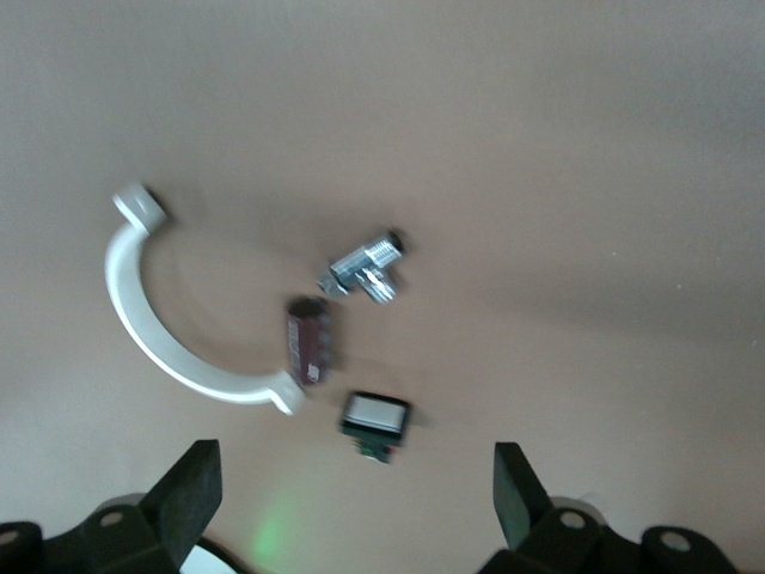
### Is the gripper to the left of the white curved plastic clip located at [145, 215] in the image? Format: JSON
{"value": false}

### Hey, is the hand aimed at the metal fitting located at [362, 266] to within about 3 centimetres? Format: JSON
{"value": false}

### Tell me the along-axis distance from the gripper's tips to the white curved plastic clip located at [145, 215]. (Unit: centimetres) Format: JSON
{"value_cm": 16.0}

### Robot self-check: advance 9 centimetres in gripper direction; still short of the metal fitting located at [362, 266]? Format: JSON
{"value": true}

